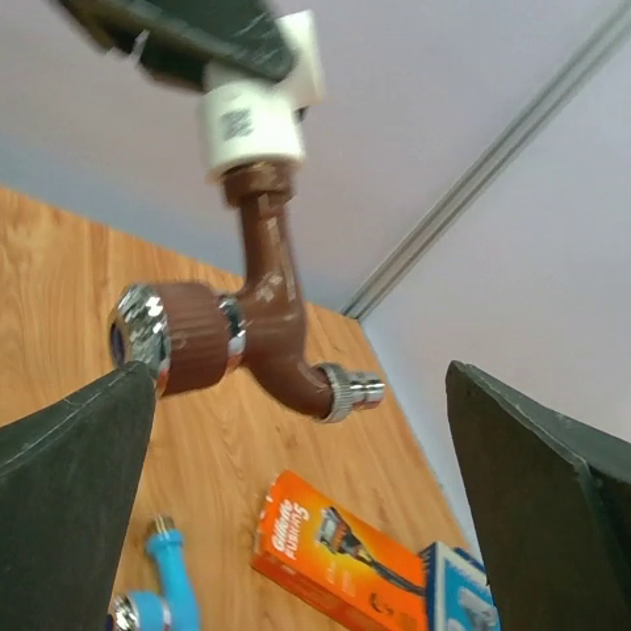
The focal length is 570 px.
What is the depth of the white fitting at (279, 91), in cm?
20.7
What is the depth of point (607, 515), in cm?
7.5
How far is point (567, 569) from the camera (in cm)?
8.7
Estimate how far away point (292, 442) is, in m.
0.62
